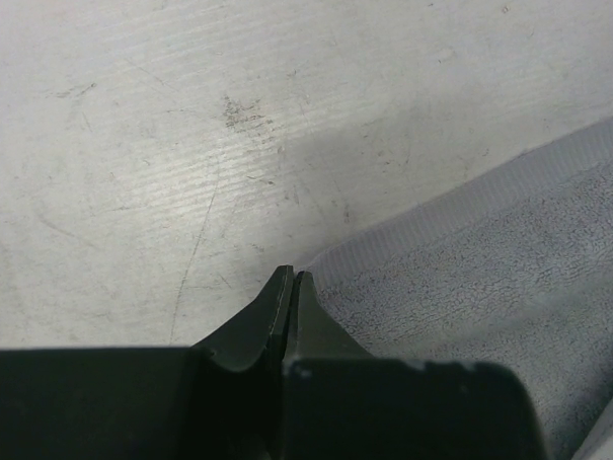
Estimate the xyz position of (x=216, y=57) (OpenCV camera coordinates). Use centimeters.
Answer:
(-3.5, -6.7, 15.4)

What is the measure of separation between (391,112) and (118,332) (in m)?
0.146

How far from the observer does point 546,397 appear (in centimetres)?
17.6

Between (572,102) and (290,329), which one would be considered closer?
(290,329)

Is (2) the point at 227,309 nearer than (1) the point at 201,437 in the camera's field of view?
No

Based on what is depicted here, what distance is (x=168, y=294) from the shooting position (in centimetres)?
16.7

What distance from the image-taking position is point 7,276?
0.544 ft

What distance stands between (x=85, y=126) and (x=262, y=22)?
3.18 inches

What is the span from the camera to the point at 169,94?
0.511ft

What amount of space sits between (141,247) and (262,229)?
5.1 cm

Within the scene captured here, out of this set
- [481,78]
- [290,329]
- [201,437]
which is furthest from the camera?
[481,78]

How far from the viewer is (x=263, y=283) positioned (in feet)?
0.544

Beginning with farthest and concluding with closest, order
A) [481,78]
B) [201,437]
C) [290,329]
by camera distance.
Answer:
[481,78] > [290,329] > [201,437]

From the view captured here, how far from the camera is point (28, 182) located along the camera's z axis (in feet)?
0.527

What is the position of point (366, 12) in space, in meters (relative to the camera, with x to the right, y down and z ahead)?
(0.023, -0.083, 0.152)

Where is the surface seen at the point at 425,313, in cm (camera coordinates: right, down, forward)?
(5.0, 3.5, 16.8)

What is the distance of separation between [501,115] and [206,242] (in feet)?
0.421

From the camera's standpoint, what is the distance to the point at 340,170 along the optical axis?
160 mm

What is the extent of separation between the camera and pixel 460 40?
0.153 meters

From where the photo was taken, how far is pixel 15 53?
0.506 feet

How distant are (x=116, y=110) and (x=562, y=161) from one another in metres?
0.180

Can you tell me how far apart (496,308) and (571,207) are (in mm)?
52
